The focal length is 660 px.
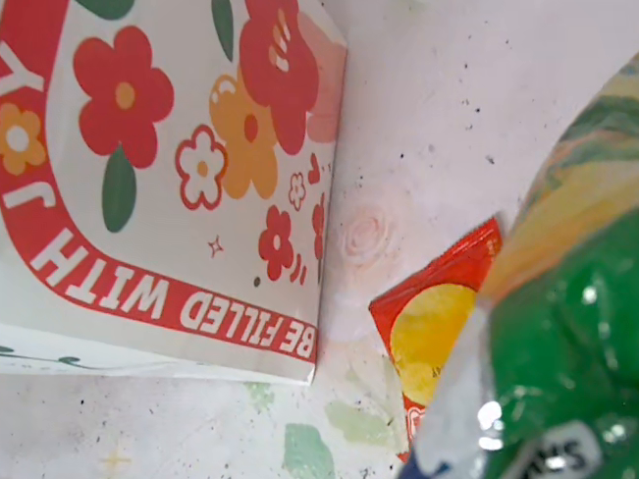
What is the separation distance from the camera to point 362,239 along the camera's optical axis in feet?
1.32

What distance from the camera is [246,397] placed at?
16.67 inches

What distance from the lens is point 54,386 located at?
54.7cm

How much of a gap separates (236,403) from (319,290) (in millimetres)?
95

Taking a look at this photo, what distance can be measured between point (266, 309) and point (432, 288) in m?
0.09

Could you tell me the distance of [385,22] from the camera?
1.425 ft

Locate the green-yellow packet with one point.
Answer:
(569, 334)

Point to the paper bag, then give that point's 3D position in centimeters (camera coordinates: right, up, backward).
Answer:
(79, 139), at (-7.9, 3.0, -23.7)

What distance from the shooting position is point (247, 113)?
1.068 ft

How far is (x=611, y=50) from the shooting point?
1.105 ft

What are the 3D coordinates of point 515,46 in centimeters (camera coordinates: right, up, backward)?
(11.2, 9.9, -37.2)

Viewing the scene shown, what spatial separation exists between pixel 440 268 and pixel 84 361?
18.2cm

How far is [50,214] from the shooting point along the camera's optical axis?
0.23 m

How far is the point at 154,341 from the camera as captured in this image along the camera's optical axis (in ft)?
0.90

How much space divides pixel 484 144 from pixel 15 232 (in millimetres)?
244

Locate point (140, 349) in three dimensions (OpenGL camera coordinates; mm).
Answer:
(-69, -43, -270)
